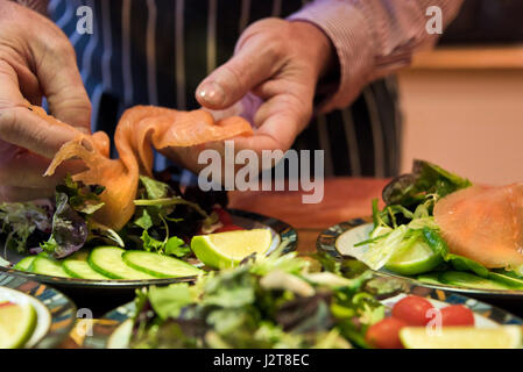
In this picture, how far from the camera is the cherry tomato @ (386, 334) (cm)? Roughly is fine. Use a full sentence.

Seen from the camera, the cherry tomato @ (386, 334) lies at a depth of 51 cm.

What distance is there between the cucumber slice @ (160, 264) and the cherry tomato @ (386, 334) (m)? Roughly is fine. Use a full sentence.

The segment joining the cucumber slice @ (160, 264) and the cherry tomato @ (386, 334) has a length of 0.20 m.

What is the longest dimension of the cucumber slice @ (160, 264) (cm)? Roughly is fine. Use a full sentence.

From one end to the other, the cucumber slice @ (160, 264) is roughly 5 cm.

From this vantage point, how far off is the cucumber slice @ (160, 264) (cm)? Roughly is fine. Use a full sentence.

The estimated depth of the cucumber slice @ (160, 264) from the camera is 65 cm.

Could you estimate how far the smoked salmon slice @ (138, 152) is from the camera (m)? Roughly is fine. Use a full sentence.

Measured from the camera, the smoked salmon slice @ (138, 152) is 0.76 m away.

